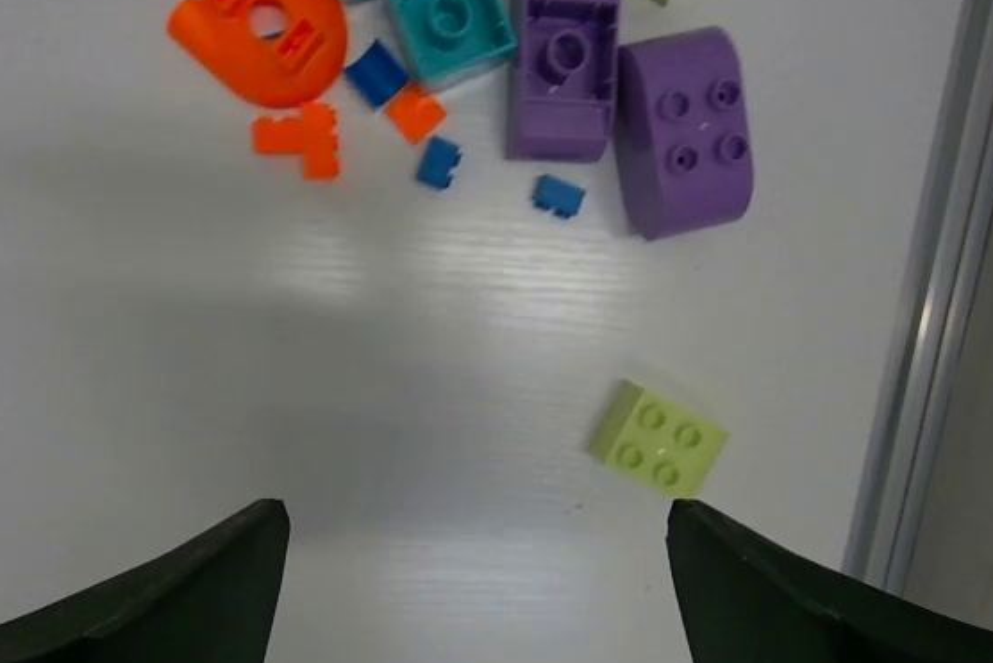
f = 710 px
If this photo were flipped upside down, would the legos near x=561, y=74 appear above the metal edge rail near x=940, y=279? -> No.
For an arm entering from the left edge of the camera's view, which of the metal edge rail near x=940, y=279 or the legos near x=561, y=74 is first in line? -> The legos.
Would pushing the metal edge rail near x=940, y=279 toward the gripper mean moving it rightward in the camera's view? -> No.
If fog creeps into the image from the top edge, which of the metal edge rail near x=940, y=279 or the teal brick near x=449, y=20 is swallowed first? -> The teal brick.
